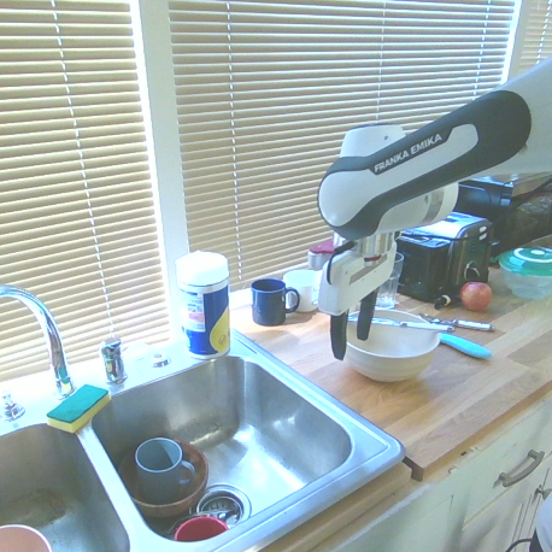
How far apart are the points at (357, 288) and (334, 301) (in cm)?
6.2
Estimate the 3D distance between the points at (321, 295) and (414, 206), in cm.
18.0
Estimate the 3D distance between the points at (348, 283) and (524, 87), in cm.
33.5
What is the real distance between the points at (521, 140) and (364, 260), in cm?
31.6
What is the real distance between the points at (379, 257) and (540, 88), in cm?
34.3
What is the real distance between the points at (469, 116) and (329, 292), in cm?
30.2
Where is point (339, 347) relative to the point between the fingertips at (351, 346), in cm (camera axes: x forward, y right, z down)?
-4.5, -3.1, -0.4
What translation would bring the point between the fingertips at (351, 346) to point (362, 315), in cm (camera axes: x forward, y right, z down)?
1.5, 2.2, -5.1
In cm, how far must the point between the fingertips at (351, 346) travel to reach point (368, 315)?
6.0
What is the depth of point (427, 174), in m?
0.46
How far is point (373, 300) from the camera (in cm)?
78.9
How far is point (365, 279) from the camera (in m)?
0.73
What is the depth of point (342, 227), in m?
0.56
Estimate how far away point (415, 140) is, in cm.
46.7
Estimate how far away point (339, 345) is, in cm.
74.4
